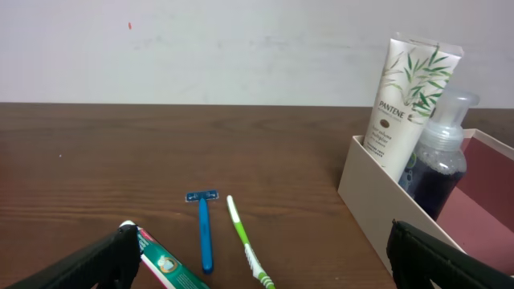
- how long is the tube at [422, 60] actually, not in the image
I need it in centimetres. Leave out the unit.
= 12.5
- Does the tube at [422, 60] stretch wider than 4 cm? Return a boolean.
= True
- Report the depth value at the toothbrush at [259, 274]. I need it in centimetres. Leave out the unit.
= 24.8
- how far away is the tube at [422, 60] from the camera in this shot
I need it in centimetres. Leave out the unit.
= 23.5
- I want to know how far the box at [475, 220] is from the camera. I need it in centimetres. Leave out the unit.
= 33.2
